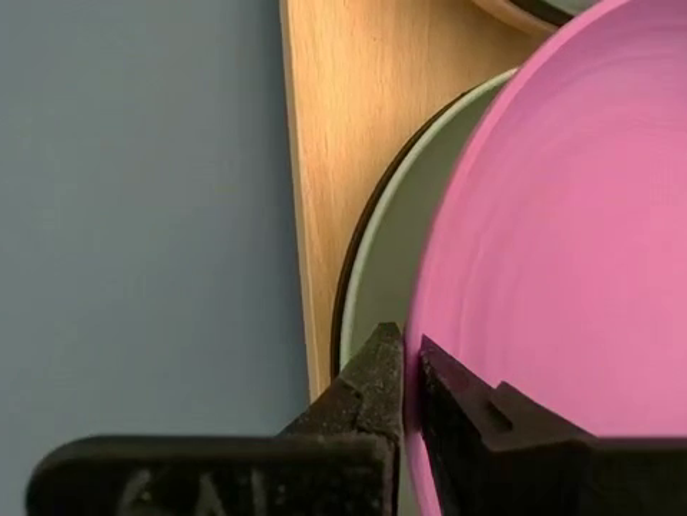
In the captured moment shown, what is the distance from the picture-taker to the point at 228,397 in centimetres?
19.2

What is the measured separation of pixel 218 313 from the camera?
191mm

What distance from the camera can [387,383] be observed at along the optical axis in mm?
74

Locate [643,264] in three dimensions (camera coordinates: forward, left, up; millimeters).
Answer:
(135, -89, -2)

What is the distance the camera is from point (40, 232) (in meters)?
0.169

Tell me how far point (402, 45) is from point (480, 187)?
0.269 ft

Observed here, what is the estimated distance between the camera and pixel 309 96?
0.159 m

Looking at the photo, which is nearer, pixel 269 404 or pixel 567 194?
pixel 567 194

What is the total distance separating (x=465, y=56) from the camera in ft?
0.592

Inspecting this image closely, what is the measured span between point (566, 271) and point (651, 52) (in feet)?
0.210

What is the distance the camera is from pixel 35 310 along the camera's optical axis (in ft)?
0.552

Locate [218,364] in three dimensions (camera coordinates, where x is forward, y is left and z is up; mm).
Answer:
(191, 51, -44)

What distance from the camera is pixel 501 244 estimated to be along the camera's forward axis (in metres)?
0.122

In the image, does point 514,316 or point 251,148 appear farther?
point 251,148

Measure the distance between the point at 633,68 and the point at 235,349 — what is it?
168 millimetres

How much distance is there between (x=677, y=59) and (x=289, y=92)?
0.385ft

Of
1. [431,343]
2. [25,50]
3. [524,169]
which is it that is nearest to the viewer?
[431,343]

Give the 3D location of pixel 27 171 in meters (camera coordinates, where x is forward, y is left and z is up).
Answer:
(0.167, 0.113, 0.031)

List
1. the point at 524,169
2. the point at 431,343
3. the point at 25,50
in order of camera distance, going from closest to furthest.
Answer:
the point at 431,343
the point at 524,169
the point at 25,50

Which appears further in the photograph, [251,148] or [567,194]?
[251,148]

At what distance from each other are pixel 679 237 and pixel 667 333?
0.030m

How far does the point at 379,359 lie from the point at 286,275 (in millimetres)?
122

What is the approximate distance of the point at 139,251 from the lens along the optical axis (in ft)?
0.591
